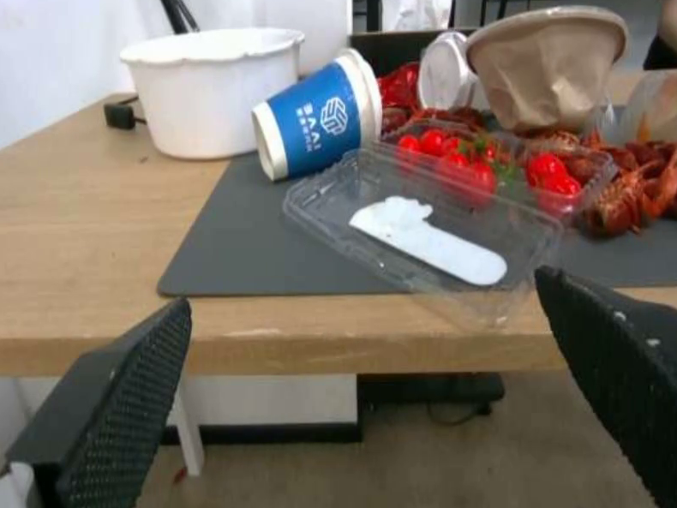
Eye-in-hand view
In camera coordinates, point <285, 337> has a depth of 23.1 centimeters.
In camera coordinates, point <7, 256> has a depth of 31.1 centimeters.
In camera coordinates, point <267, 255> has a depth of 29.6 centimeters.
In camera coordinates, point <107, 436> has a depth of 7.5 centimeters.
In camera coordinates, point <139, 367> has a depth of 8.8 centimeters.
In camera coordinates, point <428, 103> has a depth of 52.7 centimeters.
